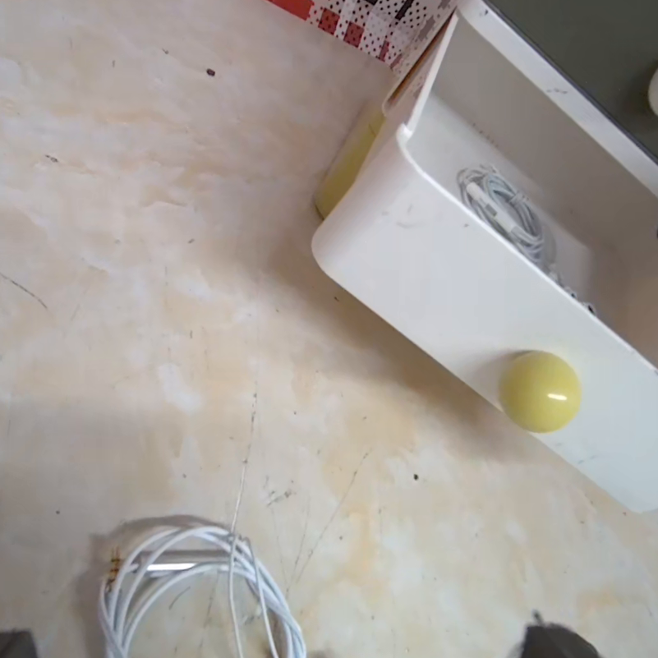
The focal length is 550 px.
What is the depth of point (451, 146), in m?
0.318
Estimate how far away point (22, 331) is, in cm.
22.5
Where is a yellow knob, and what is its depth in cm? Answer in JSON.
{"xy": [539, 389], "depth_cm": 20.1}
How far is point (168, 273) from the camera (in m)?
0.278
